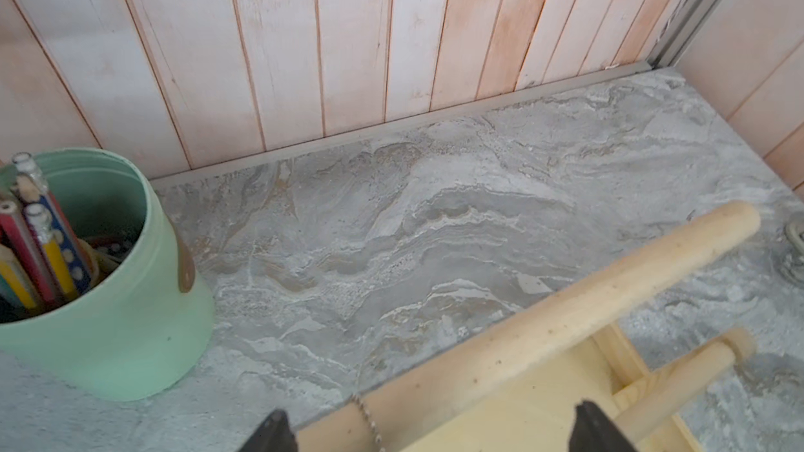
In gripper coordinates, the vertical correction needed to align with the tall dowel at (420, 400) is 3 centimetres down.
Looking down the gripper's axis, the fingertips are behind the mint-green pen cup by 13 centimetres.
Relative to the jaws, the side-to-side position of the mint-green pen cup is 18 centimetres left.
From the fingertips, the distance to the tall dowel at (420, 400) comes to 4 centimetres.
